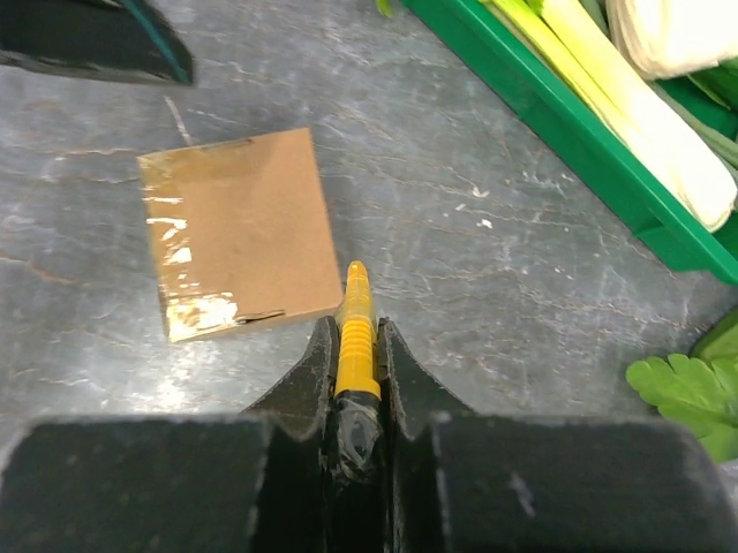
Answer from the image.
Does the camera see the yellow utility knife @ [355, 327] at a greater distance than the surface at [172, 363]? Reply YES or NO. NO
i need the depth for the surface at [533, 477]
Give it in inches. approx. 1.2 in
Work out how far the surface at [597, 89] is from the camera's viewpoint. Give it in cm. approx. 28.9 cm
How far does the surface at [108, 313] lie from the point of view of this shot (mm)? approx. 308 mm
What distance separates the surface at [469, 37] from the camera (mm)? approx. 321 mm
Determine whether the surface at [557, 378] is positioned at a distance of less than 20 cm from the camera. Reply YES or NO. NO
